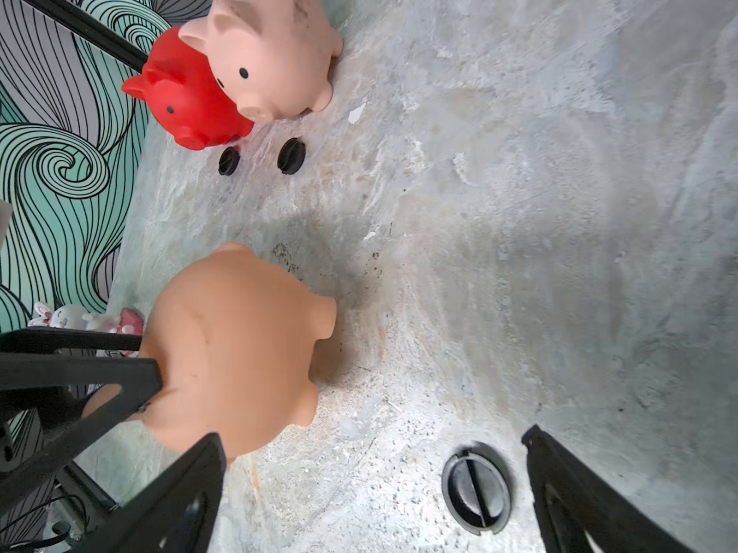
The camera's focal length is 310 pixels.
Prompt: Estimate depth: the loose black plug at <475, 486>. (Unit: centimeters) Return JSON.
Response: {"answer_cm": 16.7}

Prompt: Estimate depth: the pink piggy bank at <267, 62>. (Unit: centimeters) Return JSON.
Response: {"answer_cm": 24.5}

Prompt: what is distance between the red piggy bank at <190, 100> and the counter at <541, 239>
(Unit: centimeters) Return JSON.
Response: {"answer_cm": 34.5}

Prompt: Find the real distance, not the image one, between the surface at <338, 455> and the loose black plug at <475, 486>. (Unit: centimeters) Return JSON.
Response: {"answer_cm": 9.6}

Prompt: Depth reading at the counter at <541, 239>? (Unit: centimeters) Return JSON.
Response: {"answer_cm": 17.8}

